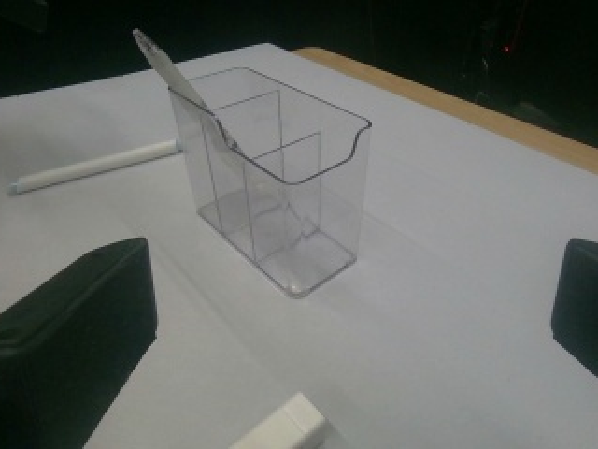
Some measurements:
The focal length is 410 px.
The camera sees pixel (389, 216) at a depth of 0.320 metres.
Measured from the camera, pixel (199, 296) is 0.258 metres away.
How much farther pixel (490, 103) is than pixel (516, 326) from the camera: 1.725 metres.
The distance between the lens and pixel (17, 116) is 0.467 metres.
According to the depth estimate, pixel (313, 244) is 0.238 metres from the camera.
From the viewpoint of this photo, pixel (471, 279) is 0.267 metres away.
